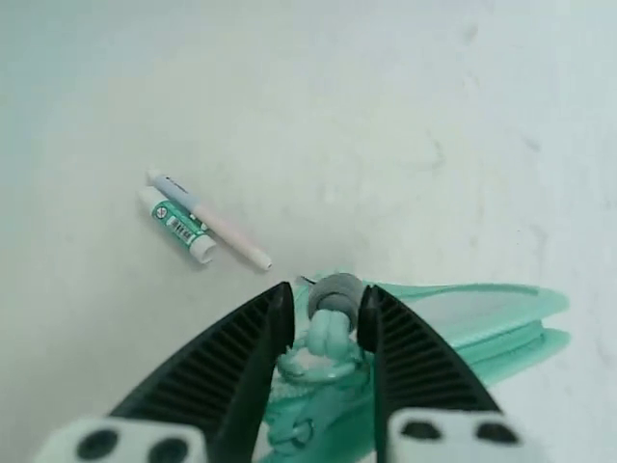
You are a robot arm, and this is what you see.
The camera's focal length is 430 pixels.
**Question:** what depth is the point at (97, 50) at
(Unit: cm)
**Answer:** 38.1 cm

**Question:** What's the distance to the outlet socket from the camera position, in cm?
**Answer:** not visible

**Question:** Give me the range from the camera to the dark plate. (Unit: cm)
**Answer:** no dark plate visible

